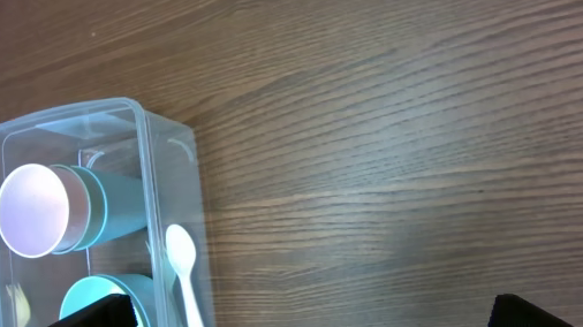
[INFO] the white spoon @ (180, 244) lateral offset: 13.0 cm to the left
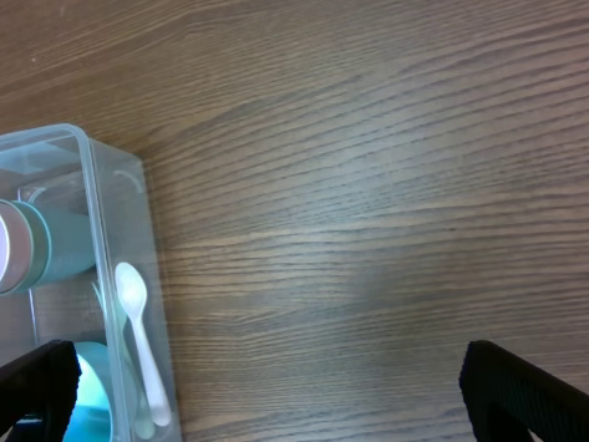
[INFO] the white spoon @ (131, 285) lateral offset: 12.9 cm to the left
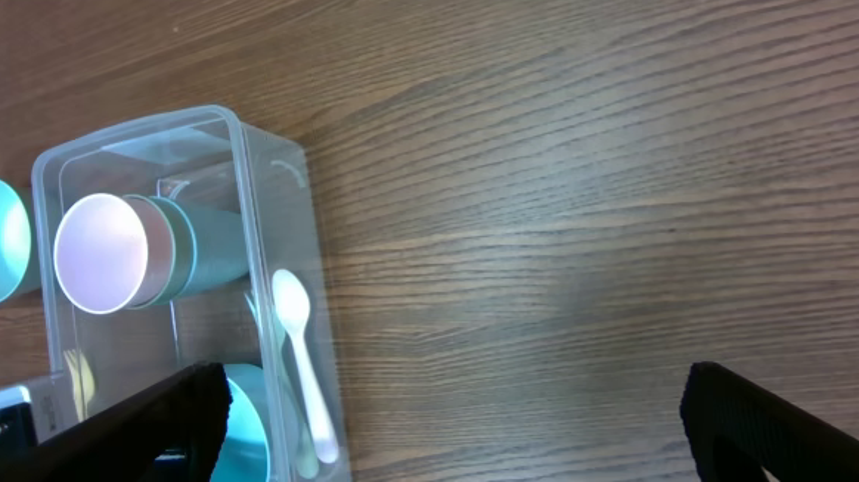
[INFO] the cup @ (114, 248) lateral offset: 20.9 cm to the left
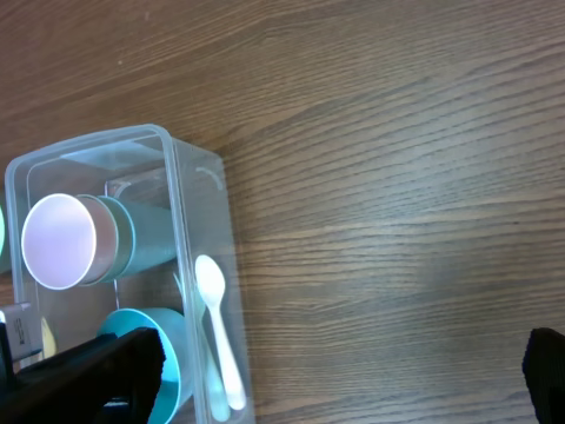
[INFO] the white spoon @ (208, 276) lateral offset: 12.9 cm to the left
